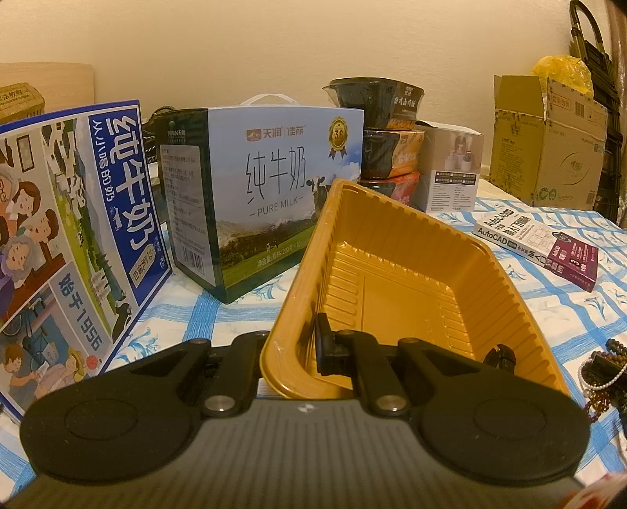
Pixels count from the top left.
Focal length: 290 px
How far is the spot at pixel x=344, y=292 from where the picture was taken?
25.4 centimeters.
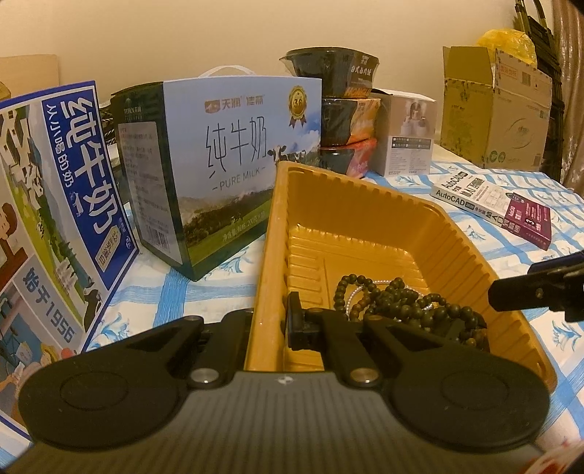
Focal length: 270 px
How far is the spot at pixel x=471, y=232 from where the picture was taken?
35.2 centimeters.
